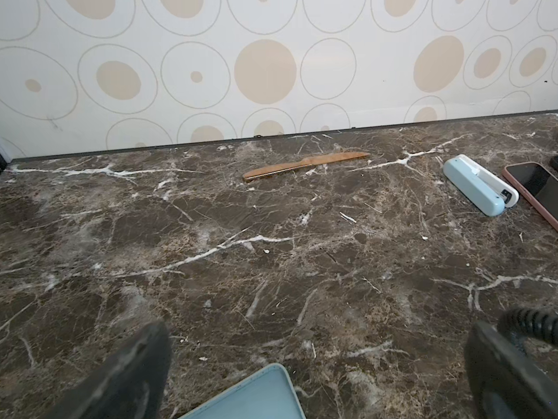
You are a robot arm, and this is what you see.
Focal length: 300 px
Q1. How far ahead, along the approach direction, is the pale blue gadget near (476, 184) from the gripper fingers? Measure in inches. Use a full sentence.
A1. Counting only the direction the gripper points, the pale blue gadget near (476, 184) is ahead of the jaw tips by 12.5 inches.

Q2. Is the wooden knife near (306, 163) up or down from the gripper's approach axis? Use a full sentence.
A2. For pointing at the wooden knife near (306, 163), the required vertical shift in the tool frame is down.

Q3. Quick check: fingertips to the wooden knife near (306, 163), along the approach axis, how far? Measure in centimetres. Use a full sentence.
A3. Projected onto the approach axis, the distance from the fingertips to the wooden knife near (306, 163) comes to 37.6 centimetres.

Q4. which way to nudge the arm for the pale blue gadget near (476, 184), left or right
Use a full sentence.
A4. From the hand's current position, the pale blue gadget near (476, 184) is to the right.

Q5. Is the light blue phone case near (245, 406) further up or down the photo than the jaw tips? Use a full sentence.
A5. In the photo, the light blue phone case near (245, 406) appears further down.

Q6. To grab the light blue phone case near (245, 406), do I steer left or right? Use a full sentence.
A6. With the gripper as reference, the light blue phone case near (245, 406) sits to the left.

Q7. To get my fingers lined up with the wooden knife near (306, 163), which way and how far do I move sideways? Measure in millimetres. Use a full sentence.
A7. For the fingers to line up with the wooden knife near (306, 163), the hand should shift 11 millimetres to the left.

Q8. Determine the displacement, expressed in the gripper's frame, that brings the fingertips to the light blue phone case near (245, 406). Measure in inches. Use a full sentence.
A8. In the end effector's own frame, reaching the light blue phone case near (245, 406) takes a move of 2.3 inches to the left, 7.7 inches down and 3.3 inches forward.

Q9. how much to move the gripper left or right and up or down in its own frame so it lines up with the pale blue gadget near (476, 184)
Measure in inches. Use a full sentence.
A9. The in-plane displacement from the gripper axis to the pale blue gadget near (476, 184) amounts to 9.4 inches to the right and 5.1 inches down.

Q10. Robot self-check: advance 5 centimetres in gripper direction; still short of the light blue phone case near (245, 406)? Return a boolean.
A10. true

